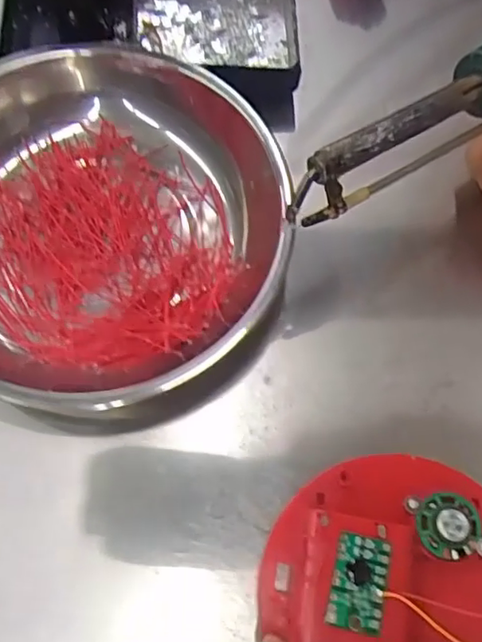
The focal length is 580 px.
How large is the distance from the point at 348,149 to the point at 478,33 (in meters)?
0.35

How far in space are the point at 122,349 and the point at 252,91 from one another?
167mm

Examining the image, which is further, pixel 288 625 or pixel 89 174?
pixel 89 174

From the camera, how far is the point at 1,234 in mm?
294

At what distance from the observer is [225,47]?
0.34m

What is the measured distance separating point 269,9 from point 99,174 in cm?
15.1

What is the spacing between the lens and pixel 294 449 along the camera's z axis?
598 millimetres

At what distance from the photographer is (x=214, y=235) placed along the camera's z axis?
349 mm

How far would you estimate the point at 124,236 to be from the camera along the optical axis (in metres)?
0.30

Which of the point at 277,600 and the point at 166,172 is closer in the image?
the point at 277,600

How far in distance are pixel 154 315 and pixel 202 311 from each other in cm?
2.4

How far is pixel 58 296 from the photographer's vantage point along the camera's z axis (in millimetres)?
288

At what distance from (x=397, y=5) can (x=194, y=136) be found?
251mm

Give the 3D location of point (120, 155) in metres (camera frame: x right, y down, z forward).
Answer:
(-0.067, -0.091, 0.321)

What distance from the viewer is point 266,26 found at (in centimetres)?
35.4

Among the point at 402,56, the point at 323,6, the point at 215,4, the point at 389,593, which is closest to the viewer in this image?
the point at 389,593

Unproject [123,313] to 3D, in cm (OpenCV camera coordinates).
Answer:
(-5.8, -0.4, 28.4)

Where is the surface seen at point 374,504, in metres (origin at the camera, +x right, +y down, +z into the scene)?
(0.060, 0.083, 0.262)

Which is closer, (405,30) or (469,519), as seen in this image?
(469,519)

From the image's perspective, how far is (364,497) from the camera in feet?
0.86

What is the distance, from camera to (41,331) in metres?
0.28

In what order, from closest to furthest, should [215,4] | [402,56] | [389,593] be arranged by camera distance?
[389,593] < [215,4] < [402,56]

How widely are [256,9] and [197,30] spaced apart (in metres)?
0.04
